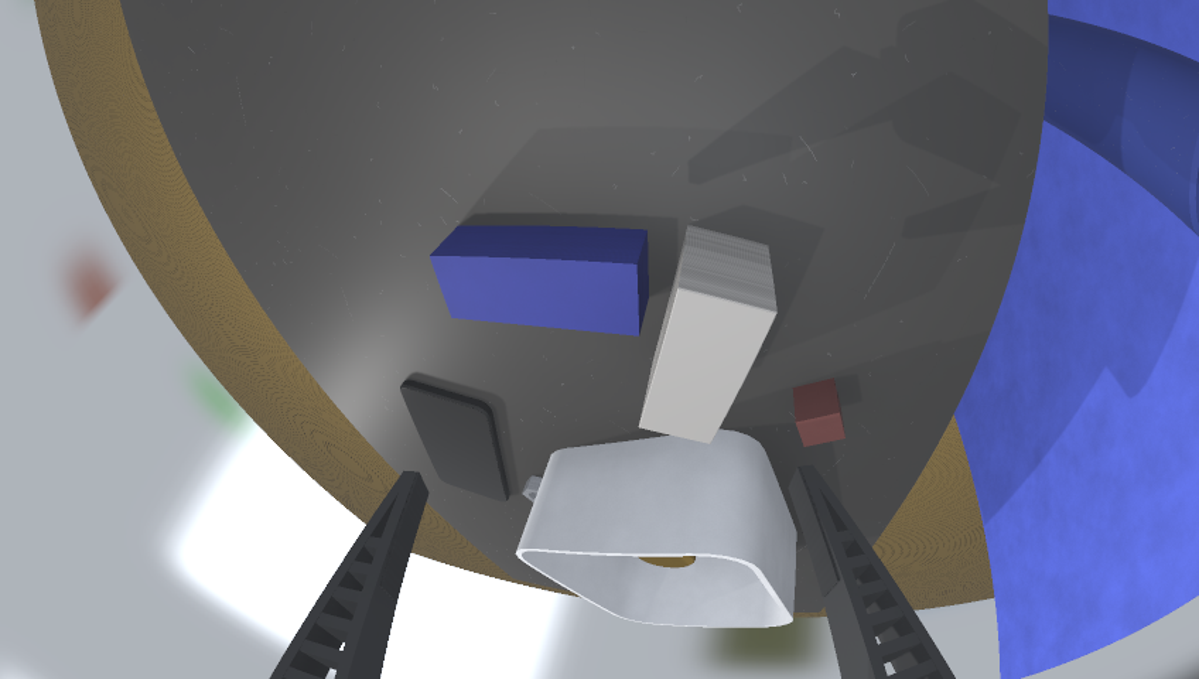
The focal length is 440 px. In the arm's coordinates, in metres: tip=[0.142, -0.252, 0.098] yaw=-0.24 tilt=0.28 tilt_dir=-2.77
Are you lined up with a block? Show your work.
Block: pixel (709, 334)
Spot straight below the gripper: (666, 246)
Gap right in the picture ≈ 0.021 m
Gap up in the picture ≈ -0.006 m
Picture right, in the arm's axes = (cos(yaw), sin(yaw)) = (cos(-0.24), sin(-0.24)) = (0.971, -0.238)
Picture up, in the arm's axes = (-sin(yaw), cos(yaw)) = (0.238, 0.971)
Move = gap right · picture right + gap up · picture up = 0.021 · (0.971, -0.238) + (-0.006) · (0.238, 0.971) = (0.019, -0.011) m
Goal = tip + move = (0.142, -0.252) + (0.019, -0.011) = (0.161, -0.263) m
Distance to move = √(0.019² + (-0.011)²) = 0.022 m
Lined up (within 0.02 m)? 0.022 ≥ 0.02, so no
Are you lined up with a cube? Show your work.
Cube: pixel (817, 412)
Spot straight below the gripper: (666, 246)
Gap right in the picture ≈ 0.088 m
Gap up in the picture ≈ -0.069 m
Picture right, in the arm's axes = (cos(yaw), sin(yaw)) = (cos(-0.24), sin(-0.24)) = (0.971, -0.238)
Picture up, in the arm's axes = (-sin(yaw), cos(yaw)) = (0.238, 0.971)
Move = gap right · picture right + gap up · picture up = 0.088 · (0.971, -0.238) + (-0.069) · (0.238, 0.971) = (0.069, -0.088) m
Goal = tip + move = (0.142, -0.252) + (0.069, -0.088) = (0.211, -0.340) m
Distance to move = √(0.069² + (-0.088)²) = 0.112 m
Lined up (within 0.02 m)? 0.112 ≥ 0.02, so no
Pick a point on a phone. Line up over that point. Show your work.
Phone: pixel (458, 439)
Spot straight below the gripper: (666, 246)
Gap right in the picture ≈ -0.148 m
Gap up in the picture ≈ -0.187 m
Picture right, in the arm's axes = (cos(yaw), sin(yaw)) = (cos(-0.24), sin(-0.24)) = (0.971, -0.238)
Picture up, in the arm's axes = (-sin(yaw), cos(yaw)) = (0.238, 0.971)
Move = gap right · picture right + gap up · picture up = -0.148 · (0.971, -0.238) + (-0.187) · (0.238, 0.971) = (-0.188, -0.146) m
Goal = tip + move = (0.142, -0.252) + (-0.188, -0.146) = (-0.046, -0.398) m
Distance to move = √((-0.188)² + (-0.146)²) = 0.238 m
Already lined up (within 0.02 m)? 0.238 ≥ 0.02, so no
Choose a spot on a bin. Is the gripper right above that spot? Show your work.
Bin: pixel (668, 518)
Spot straight below the gripper: (666, 246)
Gap right in the picture ≈ 0.021 m
Gap up in the picture ≈ -0.134 m
Picture right, in the arm's axes = (cos(yaw), sin(yaw)) = (cos(-0.24), sin(-0.24)) = (0.971, -0.238)
Picture up, in the arm's axes = (-sin(yaw), cos(yaw)) = (0.238, 0.971)
Move = gap right · picture right + gap up · picture up = 0.021 · (0.971, -0.238) + (-0.134) · (0.238, 0.971) = (-0.012, -0.135) m
Goal = tip + move = (0.142, -0.252) + (-0.012, -0.135) = (0.130, -0.387) m
Distance to move = √((-0.012)² + (-0.135)²) = 0.136 m
Lined up (within 0.02 m)? 0.136 ≥ 0.02, so no
